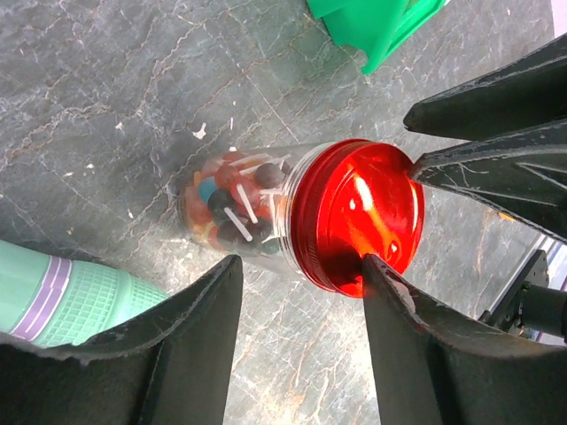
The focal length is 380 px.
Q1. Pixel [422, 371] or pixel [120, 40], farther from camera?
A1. Pixel [120, 40]

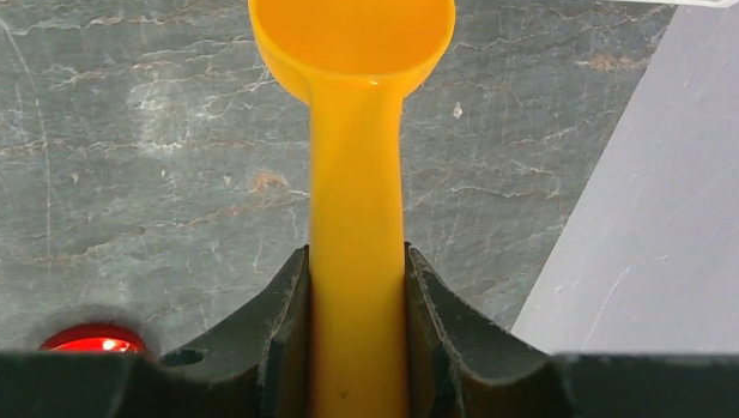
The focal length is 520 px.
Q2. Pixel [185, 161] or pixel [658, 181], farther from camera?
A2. Pixel [658, 181]

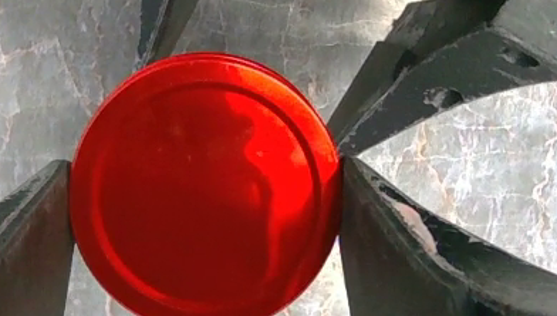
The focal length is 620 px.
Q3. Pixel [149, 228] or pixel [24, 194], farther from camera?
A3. Pixel [149, 228]

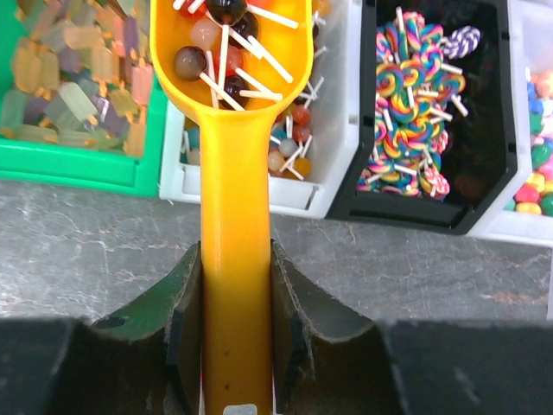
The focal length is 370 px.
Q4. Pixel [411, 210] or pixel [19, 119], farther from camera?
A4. Pixel [411, 210]

